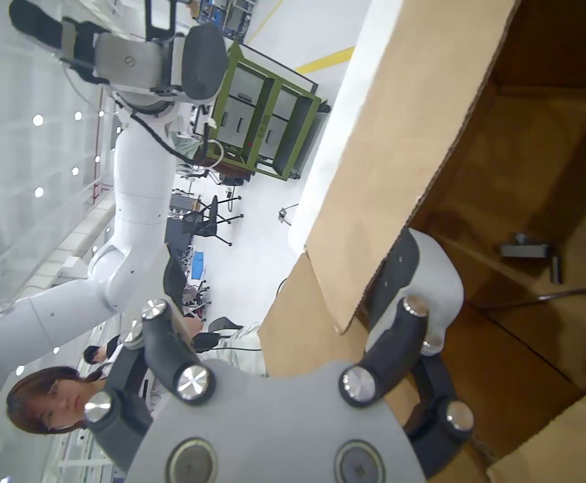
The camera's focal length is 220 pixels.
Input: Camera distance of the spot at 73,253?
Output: It's about 4581 millimeters away.
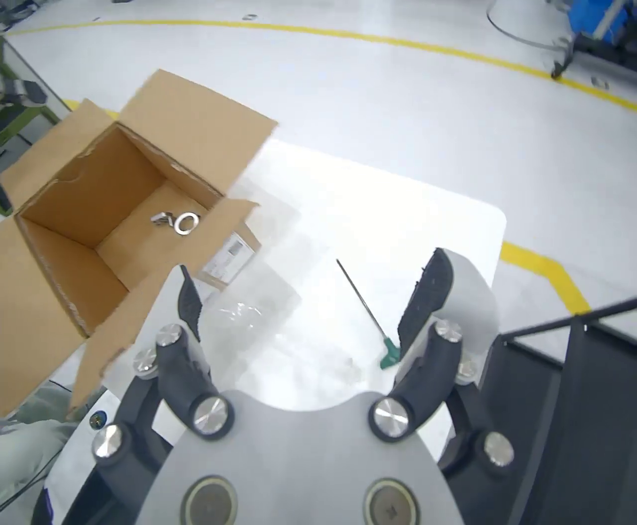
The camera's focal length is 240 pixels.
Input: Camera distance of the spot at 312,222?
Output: It's about 458 millimeters away.
